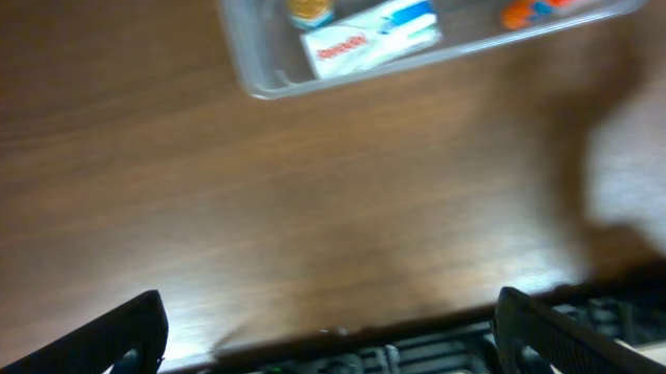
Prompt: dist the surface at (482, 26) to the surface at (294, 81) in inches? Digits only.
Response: 8.2

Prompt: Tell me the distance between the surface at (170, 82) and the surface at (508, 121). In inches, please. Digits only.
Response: 14.7

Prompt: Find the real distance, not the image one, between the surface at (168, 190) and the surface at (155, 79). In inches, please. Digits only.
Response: 4.9

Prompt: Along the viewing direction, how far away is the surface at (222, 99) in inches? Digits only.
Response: 14.8

